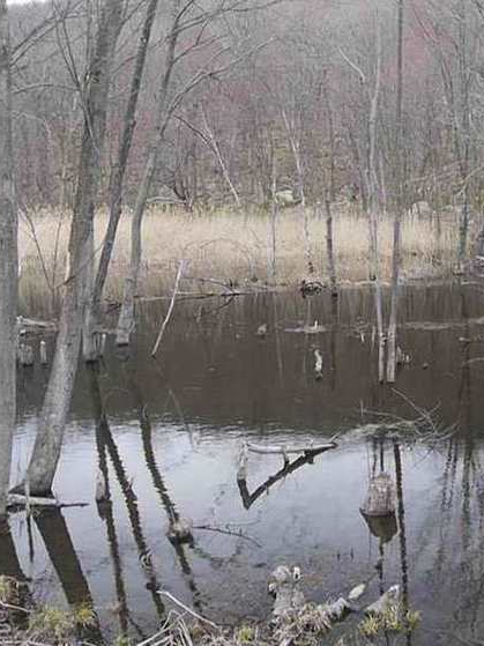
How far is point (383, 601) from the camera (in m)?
5.750
